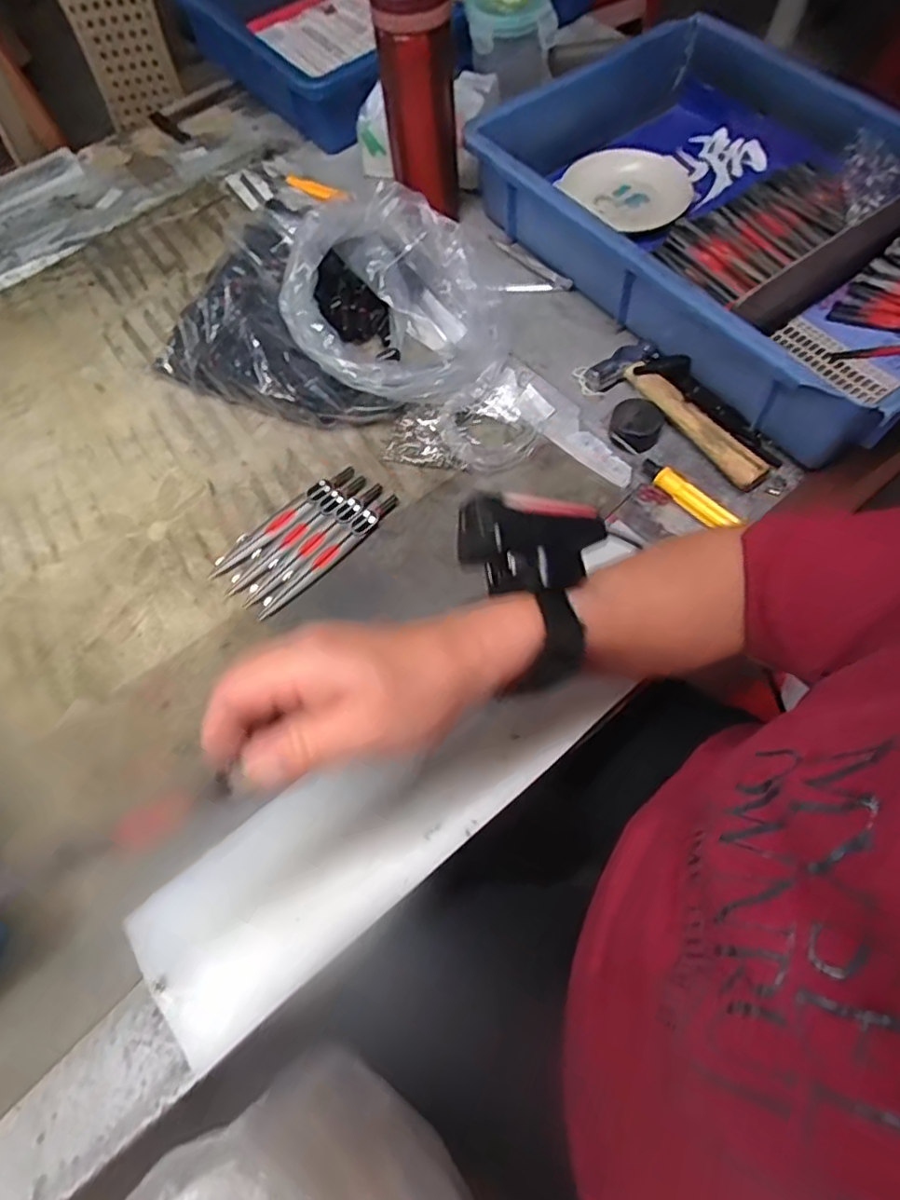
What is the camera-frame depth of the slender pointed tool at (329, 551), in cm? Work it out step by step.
Edges: (259, 617), (394, 494)
Real span across the line of sight ≈ 13.2 cm
Span in the image = √((394 - 259)² + (617 - 494)²) = 183 px
Focal length ≈ 640 px
Depth = focal length · real span / span in the image = 640 · 13.2 / 183 = 46.2 cm
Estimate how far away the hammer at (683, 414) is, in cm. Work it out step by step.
Edges: (609, 357), (778, 467)
Real span across the line of sight ≈ 15.8 cm
Span in the image = √((778 - 609)² + (467 - 357)²) = 202 px
Depth = focal length · real span / span in the image = 640 · 15.8 / 202 = 50.1 cm
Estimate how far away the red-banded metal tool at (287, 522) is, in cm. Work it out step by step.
Edges: (213, 573), (354, 470)
Real span across the line of sight ≈ 13.1 cm
Span in the image = √((354 - 213)² + (573 - 470)²) = 175 px
Depth = focal length · real span / span in the image = 640 · 13.1 / 175 = 47.9 cm
